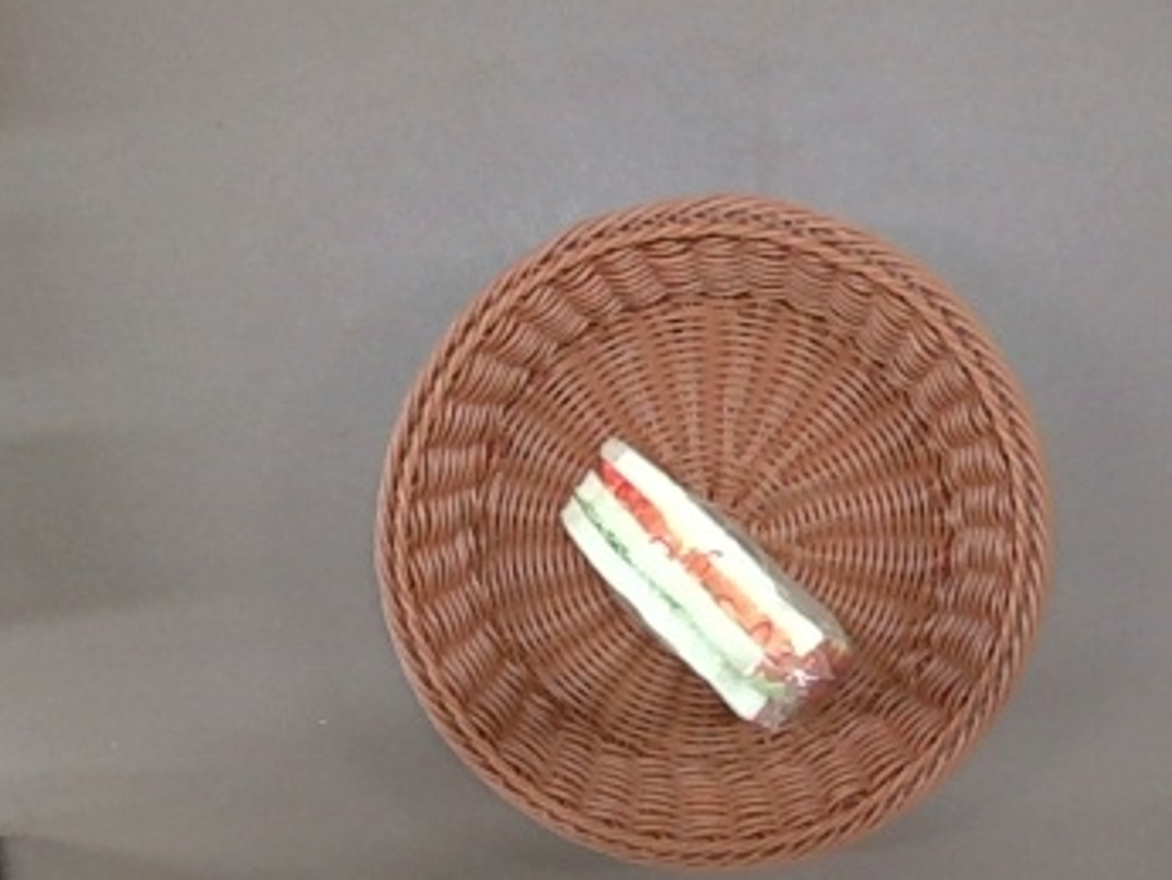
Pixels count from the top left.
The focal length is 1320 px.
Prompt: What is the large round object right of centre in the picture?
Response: A brown wicker basket

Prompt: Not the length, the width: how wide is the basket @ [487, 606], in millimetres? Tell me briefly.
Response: Maybe 291 millimetres.

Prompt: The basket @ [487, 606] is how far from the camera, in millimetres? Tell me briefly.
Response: About 621 millimetres.

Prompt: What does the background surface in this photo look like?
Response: It is a plain, smooth grey surface.

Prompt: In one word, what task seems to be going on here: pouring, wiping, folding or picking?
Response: Picking

